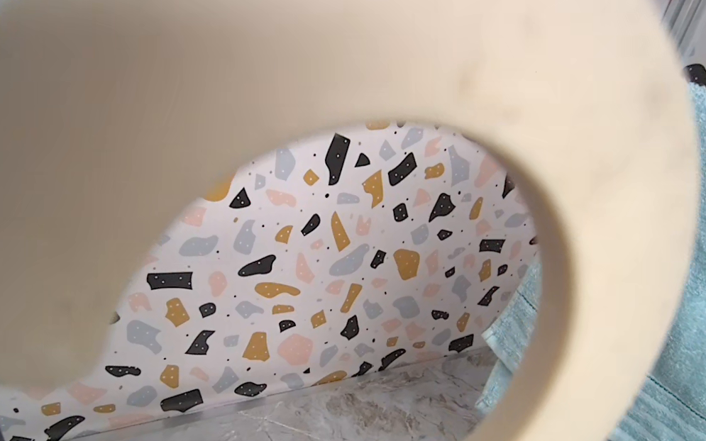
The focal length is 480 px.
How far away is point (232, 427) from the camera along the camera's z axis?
2.050ft

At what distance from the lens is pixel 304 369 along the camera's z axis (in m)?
0.70

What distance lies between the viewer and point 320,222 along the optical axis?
1.977ft

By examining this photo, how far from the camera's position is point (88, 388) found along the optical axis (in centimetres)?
55.0

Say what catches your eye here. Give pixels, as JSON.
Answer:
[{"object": "cream hanger", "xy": [327, 40]}]

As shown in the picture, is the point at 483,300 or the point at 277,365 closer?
the point at 277,365

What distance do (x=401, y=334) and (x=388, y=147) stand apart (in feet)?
1.00

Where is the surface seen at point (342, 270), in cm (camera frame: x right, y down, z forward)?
(-1.7, 6.9, 65.4)

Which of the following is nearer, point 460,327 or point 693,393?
point 693,393

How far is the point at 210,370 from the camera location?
0.62m

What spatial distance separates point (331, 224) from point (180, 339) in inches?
9.25

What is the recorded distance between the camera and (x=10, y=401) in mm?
512

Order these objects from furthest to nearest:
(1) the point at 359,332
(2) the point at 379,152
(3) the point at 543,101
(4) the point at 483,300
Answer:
(4) the point at 483,300 > (1) the point at 359,332 > (2) the point at 379,152 > (3) the point at 543,101

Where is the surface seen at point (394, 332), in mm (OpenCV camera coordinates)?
(65, 174, 755)

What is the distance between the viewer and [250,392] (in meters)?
0.67

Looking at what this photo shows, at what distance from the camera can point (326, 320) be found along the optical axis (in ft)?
2.23

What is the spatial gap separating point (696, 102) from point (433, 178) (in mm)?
339

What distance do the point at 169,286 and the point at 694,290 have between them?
1.639 feet
